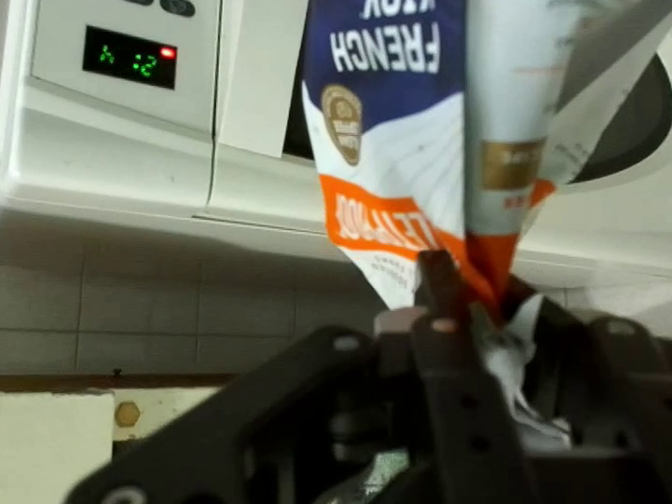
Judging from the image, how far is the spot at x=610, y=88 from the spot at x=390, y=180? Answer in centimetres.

5.4 cm

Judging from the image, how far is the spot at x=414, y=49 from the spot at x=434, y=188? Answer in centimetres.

3.2 cm

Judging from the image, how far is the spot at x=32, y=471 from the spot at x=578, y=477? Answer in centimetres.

23.3 cm

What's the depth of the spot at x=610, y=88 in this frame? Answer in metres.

0.148 m

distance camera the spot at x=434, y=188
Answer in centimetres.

15.7 cm

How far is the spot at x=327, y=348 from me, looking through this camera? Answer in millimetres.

119 mm

